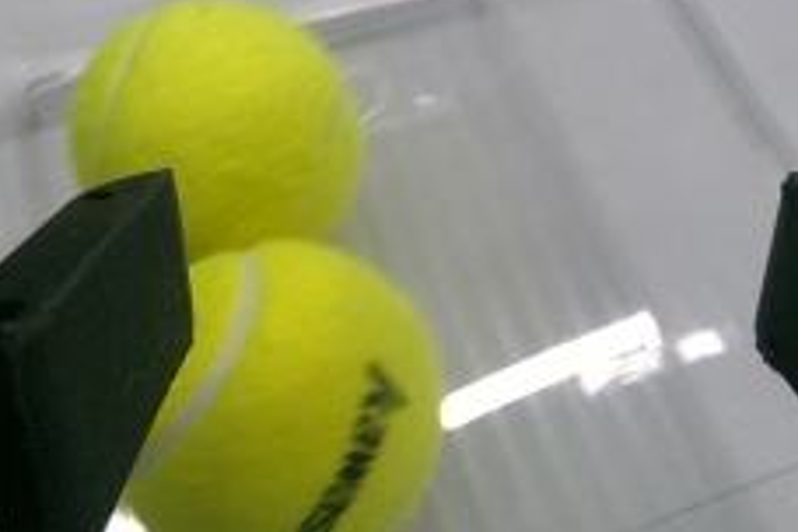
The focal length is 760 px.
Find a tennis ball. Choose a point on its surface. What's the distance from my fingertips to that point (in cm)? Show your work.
Where the fingertips would meet: at (460, 250), depth ≈ 10.8 cm
Tennis ball: at (211, 99), depth ≈ 15.1 cm
Ahead = object depth - fingertip depth = 15.1 - 10.8 = 4.3 cm
Right of the fingertips ≈ -4.7 cm
Down from the fingertips ≈ -3.2 cm
Distance = √(ahead² + right² + down²) = √(4.3² + (-4.7)² + (-3.2)²) = 7.1 cm
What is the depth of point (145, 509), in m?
0.135
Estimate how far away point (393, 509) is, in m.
0.149
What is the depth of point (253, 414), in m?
0.131
